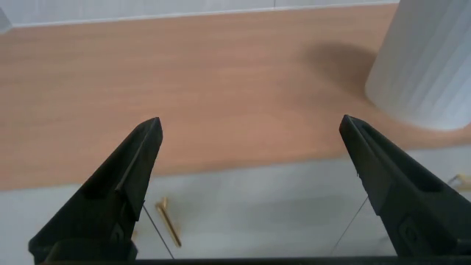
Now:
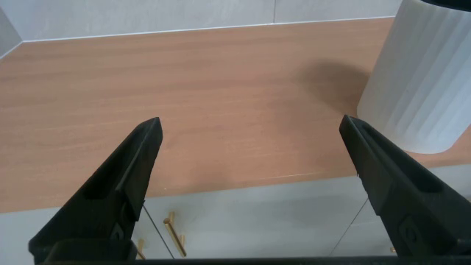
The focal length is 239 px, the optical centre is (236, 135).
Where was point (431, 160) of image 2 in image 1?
[448, 137]
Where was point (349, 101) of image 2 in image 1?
[356, 81]
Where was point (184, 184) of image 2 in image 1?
[180, 163]
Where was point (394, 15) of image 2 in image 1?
[397, 1]
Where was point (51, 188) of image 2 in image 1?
[36, 168]
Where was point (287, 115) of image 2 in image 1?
[290, 94]
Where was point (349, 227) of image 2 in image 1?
[355, 217]
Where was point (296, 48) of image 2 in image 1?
[299, 31]
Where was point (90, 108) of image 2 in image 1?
[81, 89]
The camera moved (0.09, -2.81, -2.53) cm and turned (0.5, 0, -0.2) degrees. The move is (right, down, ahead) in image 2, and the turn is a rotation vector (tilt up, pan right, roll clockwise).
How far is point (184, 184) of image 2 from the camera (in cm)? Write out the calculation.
Match in image 1: (180, 163)
Lens distortion: small
Corrected for the turn = (180, 163) rotated by (-0.5, 0, 0.2) degrees = (180, 165)
Shift in y = 165 - 184 = -19 px
Pixels from centre = 165 - 135 = 30 px
Depth = (focal length × move down - pixels from centre × move ahead) / shift = (239 × (-2.81) - 30 × (-2.53)) / (-19) = (-671.59 - (-75.9)) / (-19) = -595.69 / (-19) = 31.4 cm
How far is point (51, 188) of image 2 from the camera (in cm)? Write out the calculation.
Match in image 1: (36, 168)
Lens distortion: too large to triangulate
Depth by eye ≈ 31.2 cm
